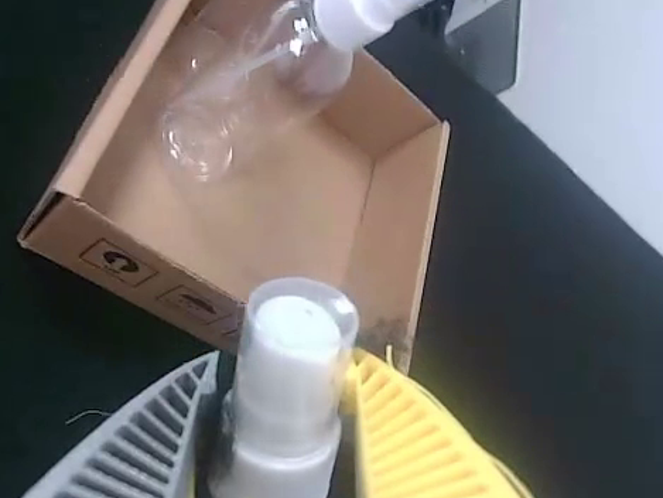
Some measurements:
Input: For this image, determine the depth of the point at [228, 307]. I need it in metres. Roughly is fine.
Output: 0.23 m from the camera.
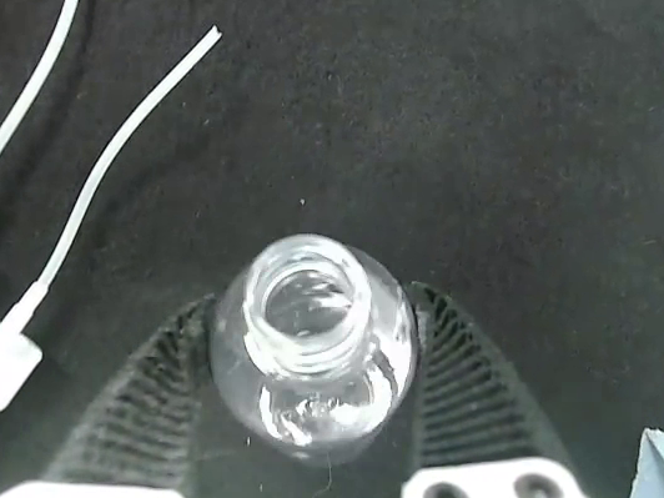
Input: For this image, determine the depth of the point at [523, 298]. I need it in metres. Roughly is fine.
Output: 0.20 m from the camera.
